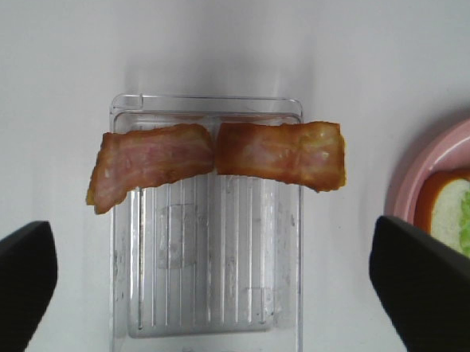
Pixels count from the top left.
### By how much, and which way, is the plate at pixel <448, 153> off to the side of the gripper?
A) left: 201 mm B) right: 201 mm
B)

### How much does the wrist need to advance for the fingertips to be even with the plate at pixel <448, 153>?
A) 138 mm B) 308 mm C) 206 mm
C)

